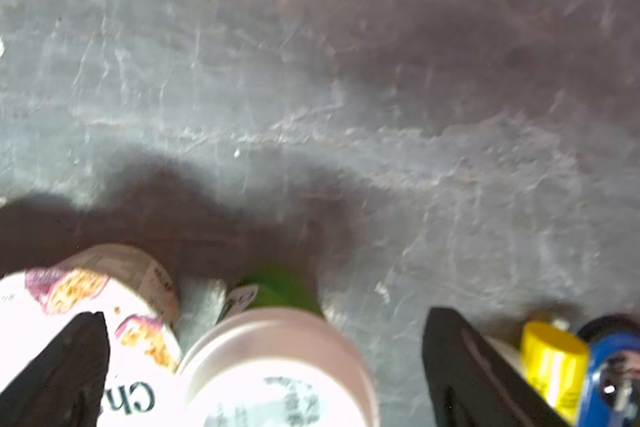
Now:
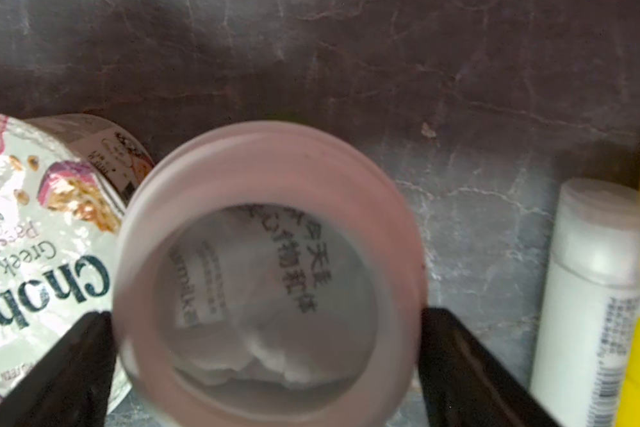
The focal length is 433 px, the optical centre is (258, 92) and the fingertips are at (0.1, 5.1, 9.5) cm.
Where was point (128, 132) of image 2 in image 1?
[161, 266]
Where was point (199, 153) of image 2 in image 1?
[240, 334]
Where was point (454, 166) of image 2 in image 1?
[397, 316]
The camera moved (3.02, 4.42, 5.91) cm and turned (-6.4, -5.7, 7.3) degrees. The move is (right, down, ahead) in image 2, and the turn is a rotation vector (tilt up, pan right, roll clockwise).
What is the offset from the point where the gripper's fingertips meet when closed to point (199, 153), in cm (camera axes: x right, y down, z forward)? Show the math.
Match in image 1: (240, 334)
Lens distortion: small, but non-square pixels can throw off triangulation
Depth: about 9.0 cm
Right of the camera = (x - centre x) * depth / focal length = (199 - 258) * 9.0 / 433 = -1.2 cm
Down from the camera = (y - centre y) * depth / focal length = (153 - 92) * 9.0 / 433 = 1.3 cm
Offset = (right, down, depth) - fingertips = (-1.2, 1.3, 9.0) - (0.1, 5.1, 9.5) = (-1.3, -3.8, -0.5) cm
Would closing now pinch that exact spot? no
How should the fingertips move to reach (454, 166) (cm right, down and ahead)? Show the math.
Match in image 1: (397, 316)
Lens distortion: small, but non-square pixels can throw off triangulation
Depth: about 15.9 cm
Right of the camera: about 7.2 cm
Down from the camera: about 2.5 cm
Offset = (right, down, depth) - fingertips = (7.2, 2.5, 15.9) - (0.1, 5.1, 9.5) = (7.1, -2.6, 6.4) cm
Would closing now pinch that exact spot? no
